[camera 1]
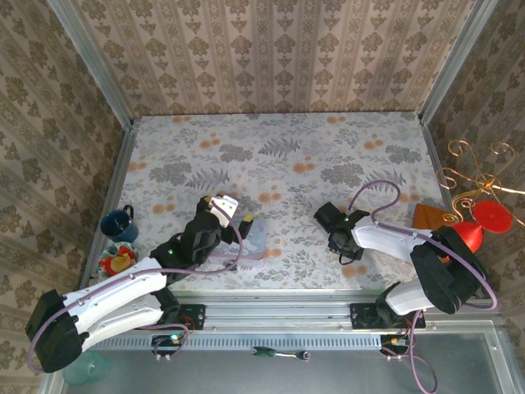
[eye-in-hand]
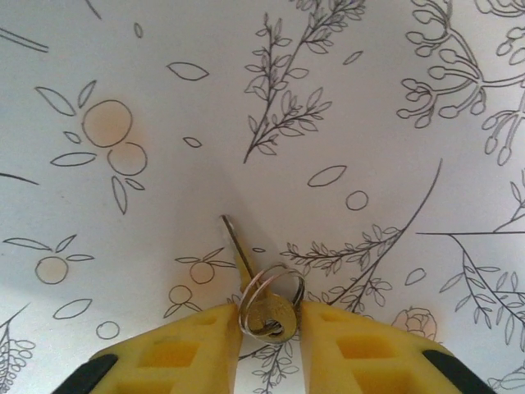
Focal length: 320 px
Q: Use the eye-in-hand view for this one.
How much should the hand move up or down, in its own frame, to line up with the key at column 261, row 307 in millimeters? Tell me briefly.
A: 6 millimetres up relative to the gripper axis.
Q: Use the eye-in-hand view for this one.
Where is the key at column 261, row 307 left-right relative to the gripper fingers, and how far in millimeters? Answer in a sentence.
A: My estimate is 2 millimetres left.
